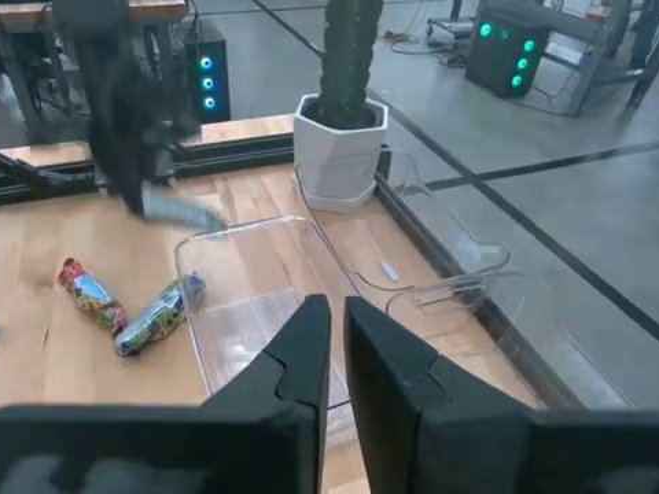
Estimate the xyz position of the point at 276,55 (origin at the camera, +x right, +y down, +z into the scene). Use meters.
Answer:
(-0.494, -1.773, 4.052)

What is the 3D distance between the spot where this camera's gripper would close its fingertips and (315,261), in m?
0.513

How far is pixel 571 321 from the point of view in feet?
6.035

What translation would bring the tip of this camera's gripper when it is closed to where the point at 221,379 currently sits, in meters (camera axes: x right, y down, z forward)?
(-0.117, 0.123, 0.353)

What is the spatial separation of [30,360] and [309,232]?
39.4 cm

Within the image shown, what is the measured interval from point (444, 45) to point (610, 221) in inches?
122.25

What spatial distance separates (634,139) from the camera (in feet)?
10.864

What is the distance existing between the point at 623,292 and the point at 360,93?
187.3 cm

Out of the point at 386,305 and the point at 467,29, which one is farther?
the point at 467,29

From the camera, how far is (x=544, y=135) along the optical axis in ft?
10.735

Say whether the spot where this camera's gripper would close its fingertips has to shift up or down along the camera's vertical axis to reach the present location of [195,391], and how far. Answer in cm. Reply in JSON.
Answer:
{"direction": "down", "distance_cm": 13.2}

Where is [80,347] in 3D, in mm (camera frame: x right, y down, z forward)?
(-282, 114, 478)

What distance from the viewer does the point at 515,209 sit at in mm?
2478

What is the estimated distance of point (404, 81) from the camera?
406.7 centimetres

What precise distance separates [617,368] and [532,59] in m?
2.786

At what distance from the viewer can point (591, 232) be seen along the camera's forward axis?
235.0 centimetres

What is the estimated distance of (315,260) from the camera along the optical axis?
62.5 centimetres

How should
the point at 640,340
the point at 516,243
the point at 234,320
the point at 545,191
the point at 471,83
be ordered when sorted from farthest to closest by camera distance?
the point at 471,83 > the point at 545,191 > the point at 516,243 > the point at 640,340 > the point at 234,320

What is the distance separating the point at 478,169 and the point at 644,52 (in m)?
2.076

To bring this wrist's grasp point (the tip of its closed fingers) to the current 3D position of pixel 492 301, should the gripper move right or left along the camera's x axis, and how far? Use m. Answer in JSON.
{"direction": "right", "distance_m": 0.192}

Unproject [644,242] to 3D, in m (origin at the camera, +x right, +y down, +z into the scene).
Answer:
(1.560, -0.024, 2.313)

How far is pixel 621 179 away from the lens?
281.9cm

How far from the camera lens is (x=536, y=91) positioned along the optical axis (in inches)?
154.42

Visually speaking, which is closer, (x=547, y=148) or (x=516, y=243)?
(x=516, y=243)

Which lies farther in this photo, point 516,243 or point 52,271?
point 516,243

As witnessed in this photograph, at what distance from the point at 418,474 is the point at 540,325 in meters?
0.520

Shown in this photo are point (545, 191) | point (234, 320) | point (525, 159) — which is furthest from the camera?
point (525, 159)
